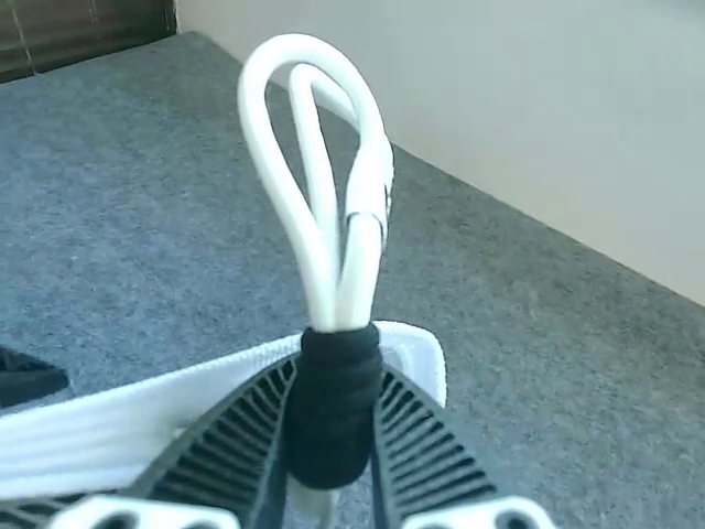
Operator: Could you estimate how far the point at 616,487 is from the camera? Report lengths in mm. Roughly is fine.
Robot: 306 mm
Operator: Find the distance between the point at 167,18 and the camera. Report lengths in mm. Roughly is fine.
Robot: 683 mm
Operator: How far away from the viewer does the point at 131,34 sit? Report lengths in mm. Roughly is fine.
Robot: 682 mm
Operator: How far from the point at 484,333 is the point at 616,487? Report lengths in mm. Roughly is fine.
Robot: 128 mm
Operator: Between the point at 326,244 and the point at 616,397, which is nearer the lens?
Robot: the point at 326,244
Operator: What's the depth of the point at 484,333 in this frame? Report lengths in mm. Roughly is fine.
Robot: 377 mm
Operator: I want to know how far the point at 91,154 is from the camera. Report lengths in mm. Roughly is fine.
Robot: 477 mm
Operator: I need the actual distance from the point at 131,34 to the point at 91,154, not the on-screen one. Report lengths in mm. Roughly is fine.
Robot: 299 mm
